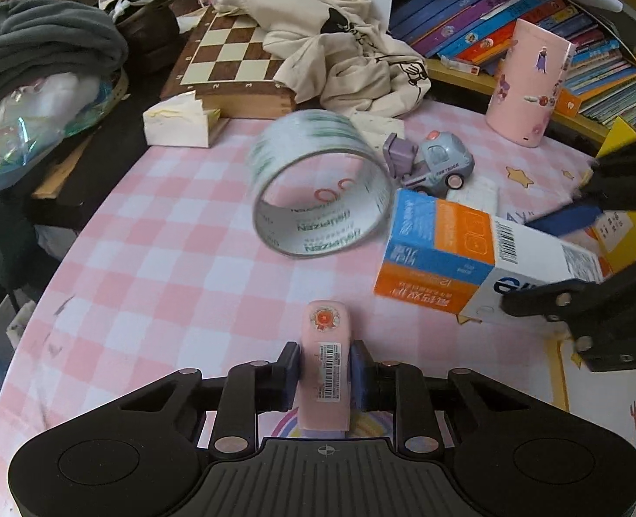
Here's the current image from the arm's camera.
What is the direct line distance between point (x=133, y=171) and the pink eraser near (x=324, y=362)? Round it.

The distance of point (x=133, y=171) from the pink eraser near (x=324, y=362) is about 26 cm.

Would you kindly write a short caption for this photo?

A black gripper works at a cluttered table with a roll of tape, a toy car and a box.

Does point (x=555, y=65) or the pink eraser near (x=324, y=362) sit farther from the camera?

Of point (x=555, y=65) and the pink eraser near (x=324, y=362), the more distant from the viewpoint is point (x=555, y=65).

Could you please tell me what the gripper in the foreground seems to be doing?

Gripping a small pink object

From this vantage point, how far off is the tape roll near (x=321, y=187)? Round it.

From the viewpoint of this photo, the tape roll near (x=321, y=187) is 26 cm away.

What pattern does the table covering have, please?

Pink and white checks

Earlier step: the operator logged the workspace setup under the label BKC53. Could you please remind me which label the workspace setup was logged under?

The workspace setup was logged under the label BKC53.

